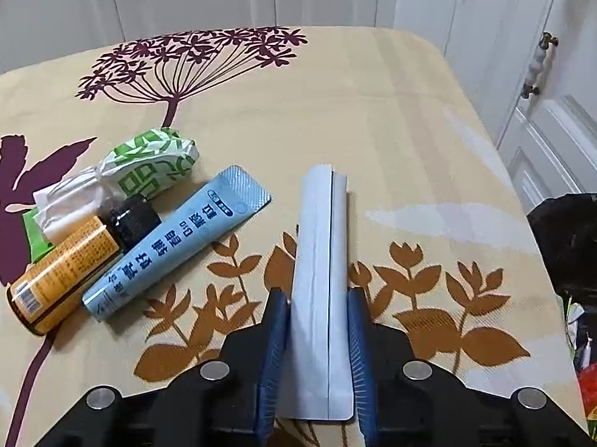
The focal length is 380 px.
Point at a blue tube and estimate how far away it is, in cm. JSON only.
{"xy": [176, 253], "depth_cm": 13.0}
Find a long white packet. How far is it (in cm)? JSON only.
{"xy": [320, 265], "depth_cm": 12.5}
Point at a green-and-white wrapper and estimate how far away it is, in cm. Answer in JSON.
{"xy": [134, 174], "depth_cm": 14.0}
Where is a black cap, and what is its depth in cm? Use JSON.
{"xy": [134, 219], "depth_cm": 13.2}
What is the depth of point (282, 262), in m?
0.139
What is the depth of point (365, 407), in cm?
7.4
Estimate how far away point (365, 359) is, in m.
0.084
